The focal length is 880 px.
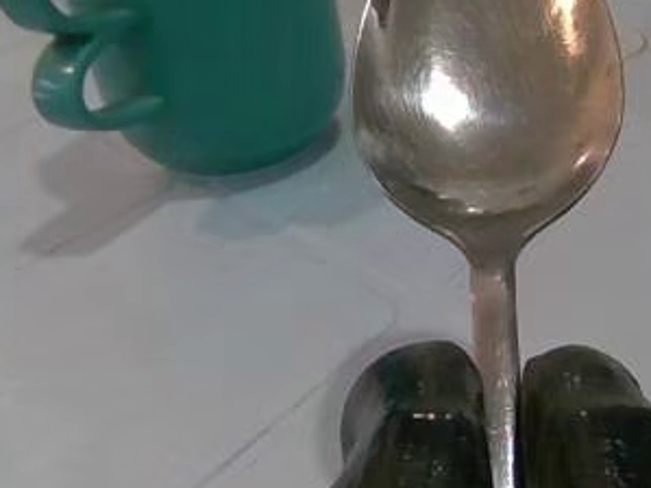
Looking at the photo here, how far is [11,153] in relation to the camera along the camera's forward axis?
0.33 meters

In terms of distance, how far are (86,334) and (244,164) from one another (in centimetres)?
7.8

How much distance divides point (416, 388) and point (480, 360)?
0.92 inches

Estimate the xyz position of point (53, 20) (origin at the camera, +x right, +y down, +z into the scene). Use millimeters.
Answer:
(-65, -54, 230)

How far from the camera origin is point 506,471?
3.39 inches

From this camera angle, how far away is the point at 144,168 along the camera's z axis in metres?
0.30

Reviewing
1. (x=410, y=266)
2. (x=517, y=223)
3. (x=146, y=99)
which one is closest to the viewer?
(x=517, y=223)

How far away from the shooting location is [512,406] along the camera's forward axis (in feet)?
0.31

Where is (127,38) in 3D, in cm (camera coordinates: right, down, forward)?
(-5.0, -5.3, 24.2)

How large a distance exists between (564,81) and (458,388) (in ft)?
0.18

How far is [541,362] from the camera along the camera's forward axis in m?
0.09

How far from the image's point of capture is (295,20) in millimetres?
259

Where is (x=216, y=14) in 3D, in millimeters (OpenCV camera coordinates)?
(-28, -60, 245)

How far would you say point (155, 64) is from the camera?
24.7 centimetres

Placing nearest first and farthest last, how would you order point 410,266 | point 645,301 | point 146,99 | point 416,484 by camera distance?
point 416,484
point 645,301
point 410,266
point 146,99

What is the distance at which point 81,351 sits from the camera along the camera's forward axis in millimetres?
216

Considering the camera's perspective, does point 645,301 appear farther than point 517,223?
Yes

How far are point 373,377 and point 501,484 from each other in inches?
0.71

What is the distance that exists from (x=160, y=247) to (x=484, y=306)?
6.12 inches

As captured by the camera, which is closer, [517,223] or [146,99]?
[517,223]

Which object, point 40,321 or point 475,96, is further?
point 40,321

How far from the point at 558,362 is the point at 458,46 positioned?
0.05 meters

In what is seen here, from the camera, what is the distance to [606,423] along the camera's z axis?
2.86 inches
